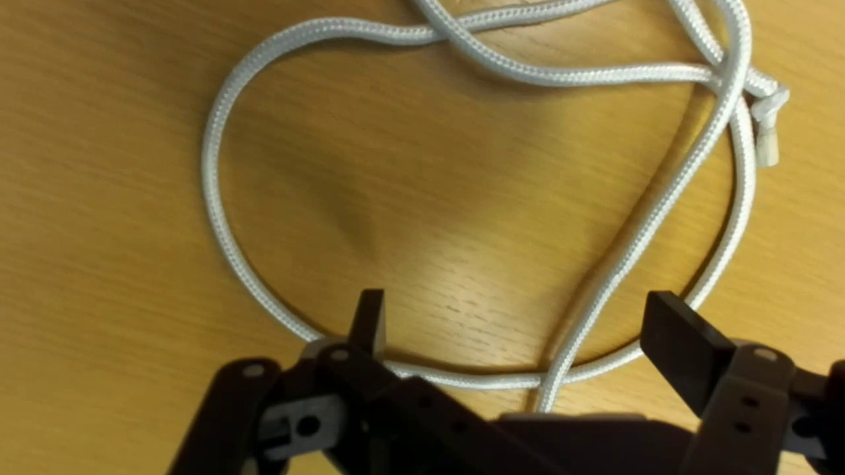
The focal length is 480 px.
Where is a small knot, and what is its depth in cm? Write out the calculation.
Pixel: (767, 106)
Edge pixels: (759, 167), (771, 93)
Size in the image = sqrt((771 - 759)**2 + (167 - 93)**2) = 75 px
Actual size ~ 2.7 cm
Depth = focal length * actual size / size in the image = 480 * 2.7 / 75 = 17.3 cm
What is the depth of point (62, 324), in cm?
19.8
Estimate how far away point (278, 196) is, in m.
0.184
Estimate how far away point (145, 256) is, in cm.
19.0
